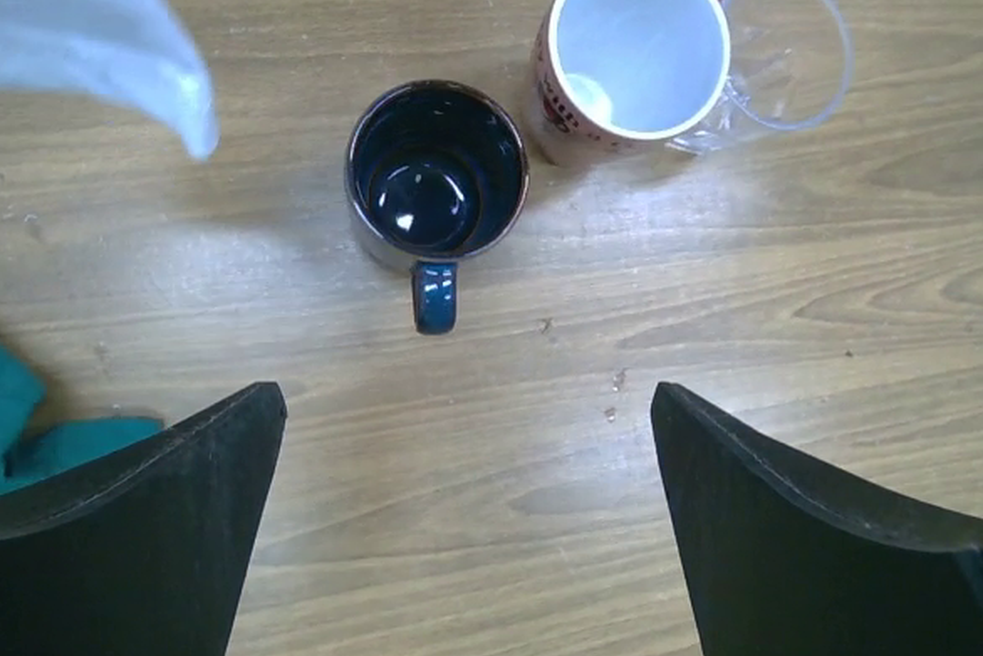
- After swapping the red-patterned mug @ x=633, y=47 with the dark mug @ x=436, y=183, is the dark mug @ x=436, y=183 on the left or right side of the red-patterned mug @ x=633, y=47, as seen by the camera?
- Right
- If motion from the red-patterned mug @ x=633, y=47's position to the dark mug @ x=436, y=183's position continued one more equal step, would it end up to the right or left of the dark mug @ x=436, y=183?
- Left
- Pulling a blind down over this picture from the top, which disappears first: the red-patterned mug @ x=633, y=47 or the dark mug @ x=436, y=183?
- The red-patterned mug
